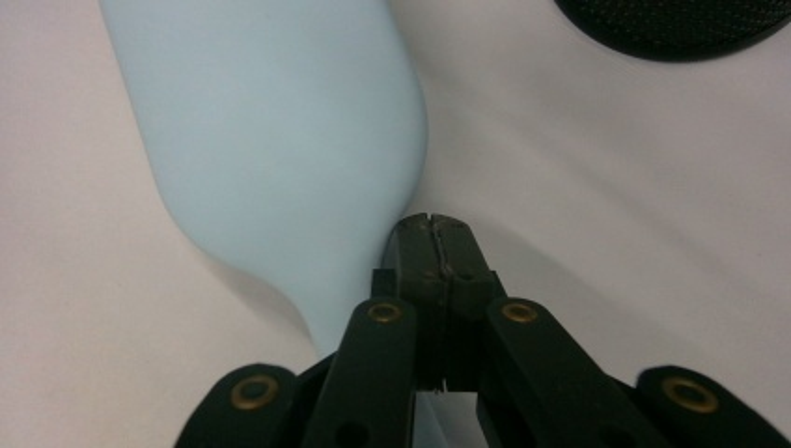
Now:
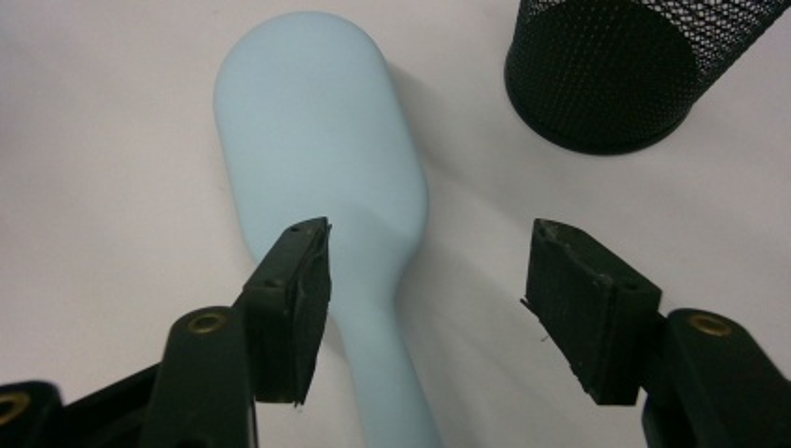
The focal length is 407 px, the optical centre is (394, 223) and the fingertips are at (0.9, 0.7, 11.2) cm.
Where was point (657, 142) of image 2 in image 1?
[764, 40]
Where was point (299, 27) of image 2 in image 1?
out of view
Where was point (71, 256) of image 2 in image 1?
out of view
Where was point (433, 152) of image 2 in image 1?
[433, 60]
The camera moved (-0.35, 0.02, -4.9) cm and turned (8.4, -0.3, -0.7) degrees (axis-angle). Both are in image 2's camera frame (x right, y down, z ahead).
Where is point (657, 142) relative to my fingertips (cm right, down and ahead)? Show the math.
Same point in image 1: (764, 40)
Lens distortion: small
Corrected for the turn = (764, 40) rotated by (-8.4, 0.3, 0.7) degrees = (750, 111)
Disparity in x = 750 - 657 = 93 px
Pixels from centre = 750 - 394 = 356 px
Depth = (focal length · move right - pixels from centre · move ahead) / disparity = (407 · (-0.35) - 356 · (-4.9)) / 93 = (-142.45 - (-1744.4)) / 93 = 1601.95 / 93 = 17.2 cm
Right of the camera = (x - centre x) · depth / focal length = (657 - 394) · 17.2 / 407 = 11.1 cm
Down from the camera = (y - centre y) · depth / focal length = (142 - 223) · 17.2 / 407 = -3.4 cm
Offset = (right, down, depth) - fingertips = (11.1, -3.4, 17.2) - (0.9, 0.7, 11.2) = (10.2, -4.1, 6.0) cm
Between the fingers? no
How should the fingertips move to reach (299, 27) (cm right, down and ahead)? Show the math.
Same point in image 1: out of view, so can't triangulate
Depth by eye ≈ 16.2 cm
Right of the camera = (x - centre x) · depth / focal length = (299 - 394) · 16.2 / 407 = -3.8 cm
Down from the camera = (y - centre y) · depth / focal length = (27 - 223) · 16.2 / 407 = -7.8 cm
Offset = (right, down, depth) - fingertips = (-3.8, -7.8, 16.2) - (0.9, 0.7, 11.2) = (-4.7, -8.5, 5.0) cm
Between the fingers? no
